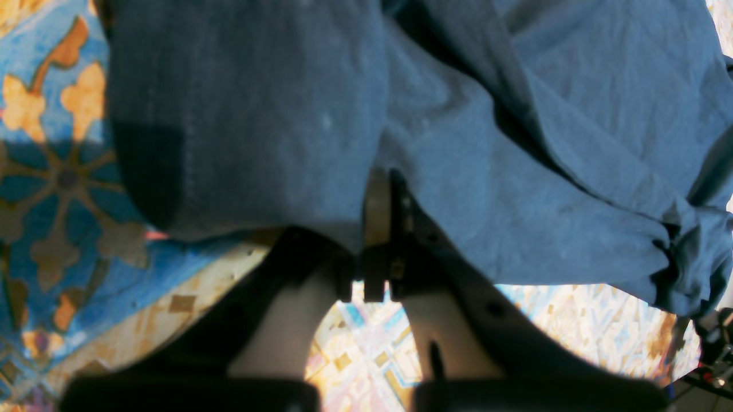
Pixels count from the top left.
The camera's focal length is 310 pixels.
Could you work out the distance between the surface at [151, 149] and the point at [458, 142] in cm? Roughly is fine.
12cm
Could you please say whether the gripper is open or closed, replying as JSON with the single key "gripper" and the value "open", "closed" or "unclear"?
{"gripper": "closed"}
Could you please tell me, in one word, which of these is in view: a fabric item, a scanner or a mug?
Fabric
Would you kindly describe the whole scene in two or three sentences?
A crumpled piece of dark blue-grey fabric is spread over a colourful patterned surface, with blue and ornate floral designs on the left and paler geometric shapes below. Dark, blurry gripper parts reach in from the bottom of the view, close to the fabric. Another dark part is partly visible at the right edge.
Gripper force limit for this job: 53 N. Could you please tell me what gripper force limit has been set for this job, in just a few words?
53 N
